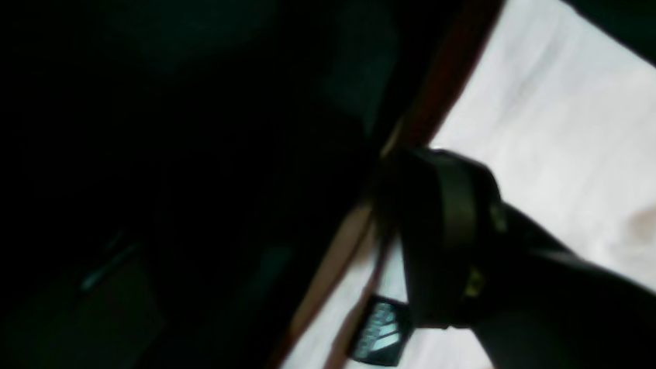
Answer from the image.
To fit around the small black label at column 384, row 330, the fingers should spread 1 cm.
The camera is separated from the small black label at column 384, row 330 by 10 cm.
